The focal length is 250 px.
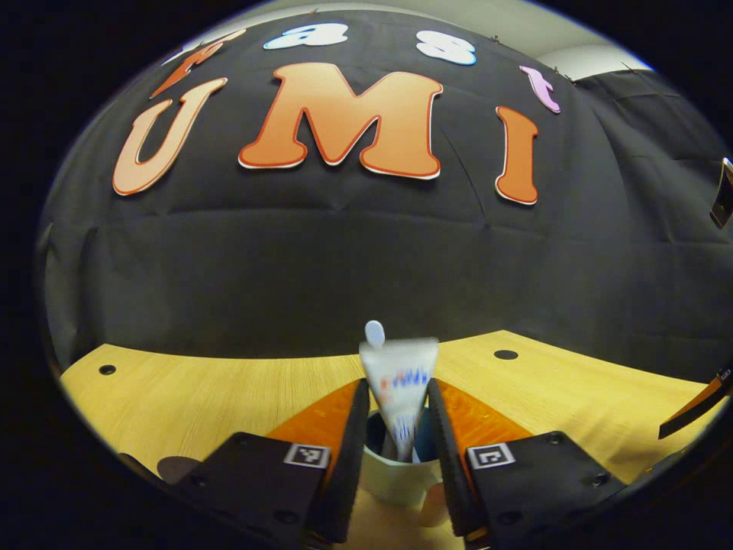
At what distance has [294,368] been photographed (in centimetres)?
42.1

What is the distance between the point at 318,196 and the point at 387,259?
186 mm

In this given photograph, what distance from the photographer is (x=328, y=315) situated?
1.505 feet

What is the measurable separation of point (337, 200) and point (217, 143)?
28.4 centimetres

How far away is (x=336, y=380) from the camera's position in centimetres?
38.7

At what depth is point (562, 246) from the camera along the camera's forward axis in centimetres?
54.8

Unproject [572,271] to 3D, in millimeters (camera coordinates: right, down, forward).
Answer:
(607, -16, 538)

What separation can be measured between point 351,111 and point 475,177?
312mm

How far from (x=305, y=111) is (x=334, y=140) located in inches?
3.95

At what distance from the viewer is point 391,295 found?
1.581 ft

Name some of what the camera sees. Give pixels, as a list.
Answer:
- pale blue cup [391, 480]
- white toothpaste tube [399, 375]
- dark coaster [175, 467]

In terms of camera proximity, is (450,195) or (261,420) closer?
(261,420)

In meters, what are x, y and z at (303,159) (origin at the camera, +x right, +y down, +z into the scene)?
(-0.119, -0.232, 0.383)

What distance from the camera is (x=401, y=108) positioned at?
0.382m

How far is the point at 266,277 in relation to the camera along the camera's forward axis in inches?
16.40

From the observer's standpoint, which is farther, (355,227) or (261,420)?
(355,227)

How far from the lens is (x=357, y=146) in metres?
0.395
